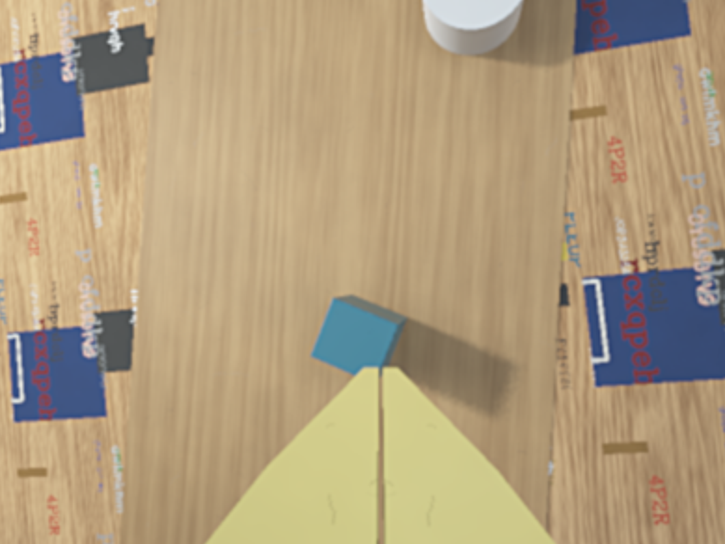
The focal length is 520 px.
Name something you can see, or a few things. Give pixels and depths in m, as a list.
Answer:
- block (358, 334): 0.231 m

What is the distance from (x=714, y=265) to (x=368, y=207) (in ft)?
0.564

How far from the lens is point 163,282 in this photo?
0.298 meters

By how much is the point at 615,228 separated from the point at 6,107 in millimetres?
362

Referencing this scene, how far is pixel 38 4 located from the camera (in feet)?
1.038

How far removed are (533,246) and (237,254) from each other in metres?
0.160

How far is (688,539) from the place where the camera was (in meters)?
0.250

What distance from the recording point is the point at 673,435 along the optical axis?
9.90 inches

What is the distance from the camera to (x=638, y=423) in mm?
254

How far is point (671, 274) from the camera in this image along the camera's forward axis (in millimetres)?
252

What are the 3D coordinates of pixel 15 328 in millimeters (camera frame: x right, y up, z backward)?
(-212, -34, -316)

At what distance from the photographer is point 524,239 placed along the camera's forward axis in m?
0.263

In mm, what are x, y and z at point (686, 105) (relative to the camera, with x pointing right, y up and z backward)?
(159, 82, -252)

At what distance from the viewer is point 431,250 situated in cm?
27.1

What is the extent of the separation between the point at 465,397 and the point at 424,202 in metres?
0.104
